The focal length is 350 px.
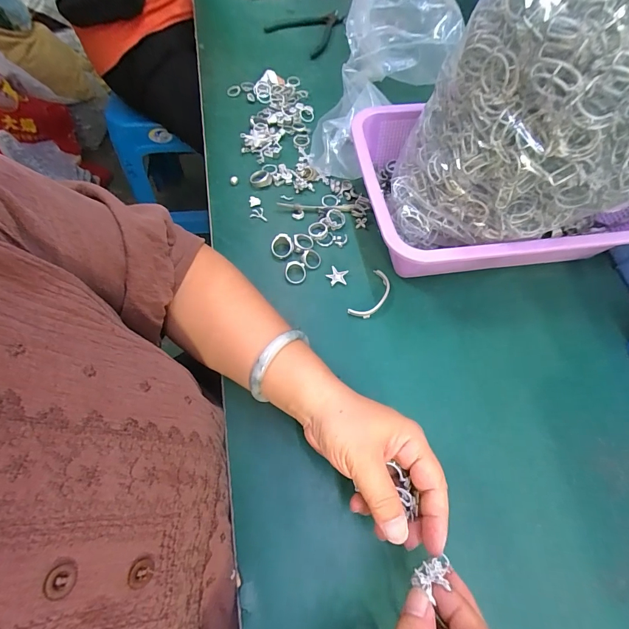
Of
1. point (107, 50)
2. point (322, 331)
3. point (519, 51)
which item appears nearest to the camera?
point (519, 51)

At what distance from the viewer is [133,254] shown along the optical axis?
258 mm

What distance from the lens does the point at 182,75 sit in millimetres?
743

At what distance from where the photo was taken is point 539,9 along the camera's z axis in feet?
0.666

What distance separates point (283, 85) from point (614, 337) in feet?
1.807

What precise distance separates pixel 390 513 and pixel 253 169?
414mm

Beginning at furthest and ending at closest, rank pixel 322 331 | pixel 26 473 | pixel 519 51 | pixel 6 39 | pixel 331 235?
pixel 6 39 → pixel 331 235 → pixel 322 331 → pixel 519 51 → pixel 26 473

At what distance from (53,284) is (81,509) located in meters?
0.116

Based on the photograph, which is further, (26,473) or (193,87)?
(193,87)

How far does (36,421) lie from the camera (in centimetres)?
16.6

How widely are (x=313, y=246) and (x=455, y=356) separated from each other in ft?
0.645

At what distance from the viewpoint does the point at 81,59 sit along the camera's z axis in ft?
4.481

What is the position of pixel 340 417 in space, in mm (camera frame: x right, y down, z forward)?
(18, 72, 247)

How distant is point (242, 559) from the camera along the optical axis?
0.904ft

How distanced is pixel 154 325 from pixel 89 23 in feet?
2.610

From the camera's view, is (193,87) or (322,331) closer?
(322,331)

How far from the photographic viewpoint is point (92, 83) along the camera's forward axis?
1.303 m

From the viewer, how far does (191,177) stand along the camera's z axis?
4.564 feet

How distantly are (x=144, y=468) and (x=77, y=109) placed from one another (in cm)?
154.5

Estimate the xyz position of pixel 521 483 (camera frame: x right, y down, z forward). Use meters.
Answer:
(0.183, 0.149, 0.313)

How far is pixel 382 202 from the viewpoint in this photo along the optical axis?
0.341 m

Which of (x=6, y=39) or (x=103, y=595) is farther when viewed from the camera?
(x=6, y=39)

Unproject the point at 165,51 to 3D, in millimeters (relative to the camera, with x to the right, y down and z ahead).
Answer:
(-312, -549, 738)
